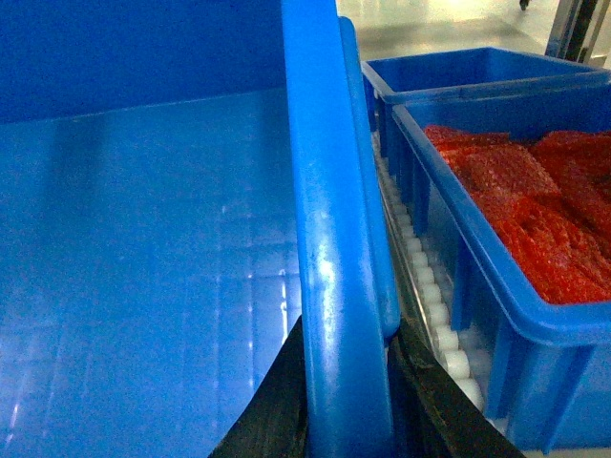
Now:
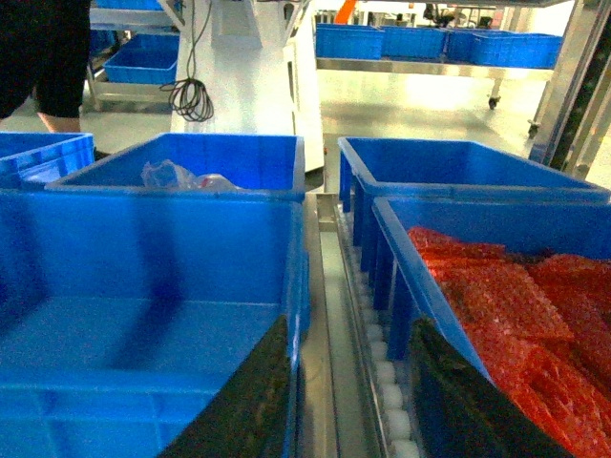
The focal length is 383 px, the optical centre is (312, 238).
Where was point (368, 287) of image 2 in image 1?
[397, 188]
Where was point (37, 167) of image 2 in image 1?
hidden
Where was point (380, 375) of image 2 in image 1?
[409, 247]
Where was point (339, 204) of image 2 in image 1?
hidden
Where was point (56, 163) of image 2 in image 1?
hidden
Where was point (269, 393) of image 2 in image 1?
on the gripper
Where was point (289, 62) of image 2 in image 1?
out of view
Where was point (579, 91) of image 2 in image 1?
out of view
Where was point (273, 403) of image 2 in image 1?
on the gripper
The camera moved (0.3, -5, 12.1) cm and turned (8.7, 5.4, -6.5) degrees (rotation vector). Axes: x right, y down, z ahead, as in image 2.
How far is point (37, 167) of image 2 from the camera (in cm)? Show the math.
Match in image 1: hidden, so can't triangulate
Depth ≈ 76.4 cm
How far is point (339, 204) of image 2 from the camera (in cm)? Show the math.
Match in image 1: hidden, so can't triangulate
Depth ≈ 98.7 cm
